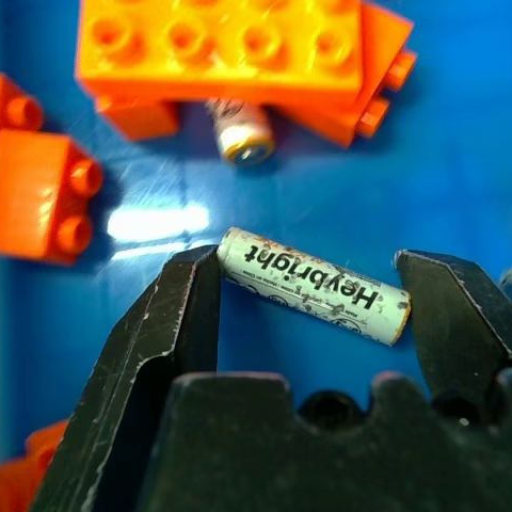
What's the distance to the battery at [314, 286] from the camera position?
~10 centimetres
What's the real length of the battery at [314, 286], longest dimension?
~5 centimetres
